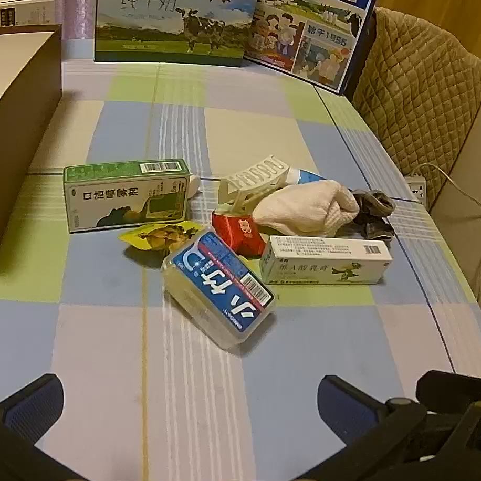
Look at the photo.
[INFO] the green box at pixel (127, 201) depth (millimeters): 331
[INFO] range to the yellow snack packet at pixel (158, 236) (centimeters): 32.2
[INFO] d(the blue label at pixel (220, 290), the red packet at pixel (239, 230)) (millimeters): 80
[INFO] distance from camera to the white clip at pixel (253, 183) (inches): 14.0
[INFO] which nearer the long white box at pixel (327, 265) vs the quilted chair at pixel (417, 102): long white box
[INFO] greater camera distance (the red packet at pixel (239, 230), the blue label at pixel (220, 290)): red packet
